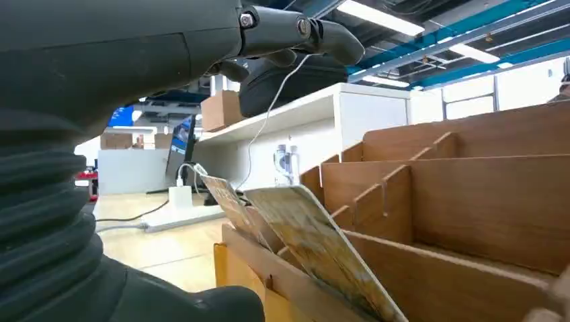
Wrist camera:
Prompt: For this image, determine the depth of pixel (411, 253). In centimeters, please. No need to be exact. Reply in plain English.
Response: I'd say 10 cm.

Prompt: What depth does the camera see pixel (554, 254) at? In centimeters, please. No need to be exact. Reply in plain English.
Response: Estimated at 12 cm.

Prompt: How much farther from the viewer is pixel (173, 197) than pixel (540, 180)? In centimeters, please. No need to be exact. Reply in plain English.
Response: Approximately 47 cm.

Prompt: Give the depth of pixel (380, 200) relative to the camera. In centimeters, please. No need to be exact. Reply in plain English.
Response: Roughly 17 cm from the viewpoint.

Prompt: Judge whether pixel (371, 147) lies more than 14 cm away from the camera. Answer yes or no.
Response: Yes.

Prompt: Could you work out the distance between pixel (411, 253) and pixel (371, 147)? In centimeters, please. No need to be exact. Reply in plain English.
Response: Straight line: 19 cm.

Prompt: In this picture, how far from the camera is pixel (347, 139)? In centimeters, please. No need to be exact. Reply in plain English.
Response: 51 cm from the camera.

